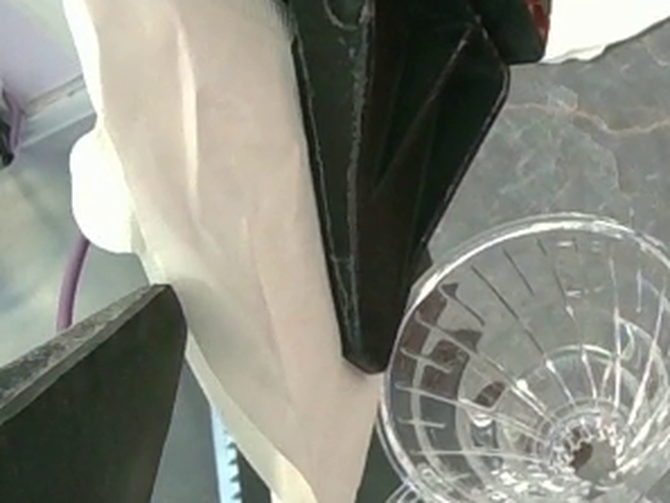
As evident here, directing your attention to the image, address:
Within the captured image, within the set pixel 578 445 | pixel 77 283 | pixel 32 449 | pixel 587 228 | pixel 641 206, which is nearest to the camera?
pixel 32 449

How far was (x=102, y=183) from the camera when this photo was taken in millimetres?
157

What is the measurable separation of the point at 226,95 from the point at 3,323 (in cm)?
62.4

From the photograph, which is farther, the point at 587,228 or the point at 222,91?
the point at 587,228

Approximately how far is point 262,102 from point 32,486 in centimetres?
9.5

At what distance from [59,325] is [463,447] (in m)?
0.47

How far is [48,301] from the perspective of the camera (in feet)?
2.45

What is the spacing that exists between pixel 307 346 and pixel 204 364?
0.03 meters

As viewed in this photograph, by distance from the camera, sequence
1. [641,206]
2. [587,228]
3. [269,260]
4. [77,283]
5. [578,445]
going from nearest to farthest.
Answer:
[269,260], [587,228], [578,445], [641,206], [77,283]

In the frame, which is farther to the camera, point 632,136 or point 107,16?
point 632,136

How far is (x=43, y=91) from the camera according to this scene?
35.47 inches

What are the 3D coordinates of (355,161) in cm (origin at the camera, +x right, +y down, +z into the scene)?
(0.5, -1.8, 19.4)

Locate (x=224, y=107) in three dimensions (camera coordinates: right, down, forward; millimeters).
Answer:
(-19, -25, 173)

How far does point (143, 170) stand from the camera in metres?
0.16

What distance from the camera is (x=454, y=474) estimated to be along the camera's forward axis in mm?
297

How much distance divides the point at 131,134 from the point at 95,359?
4.8 centimetres

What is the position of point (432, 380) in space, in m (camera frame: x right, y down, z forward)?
(0.033, 0.042, 0.320)

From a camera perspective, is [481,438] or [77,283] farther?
[77,283]

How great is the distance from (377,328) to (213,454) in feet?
1.33

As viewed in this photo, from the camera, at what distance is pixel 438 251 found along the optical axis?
0.61 m

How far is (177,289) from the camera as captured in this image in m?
0.16

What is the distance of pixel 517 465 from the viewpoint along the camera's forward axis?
0.32m

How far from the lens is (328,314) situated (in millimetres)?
204
